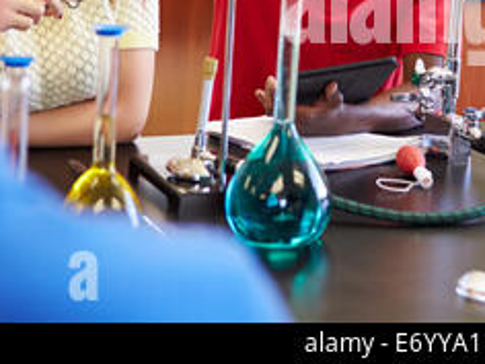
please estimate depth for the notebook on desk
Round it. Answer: It's about 1.9 m away.
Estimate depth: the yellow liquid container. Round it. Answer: I'd say 1.4 m.
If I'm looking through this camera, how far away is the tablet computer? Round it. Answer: Close to 1.8 m.
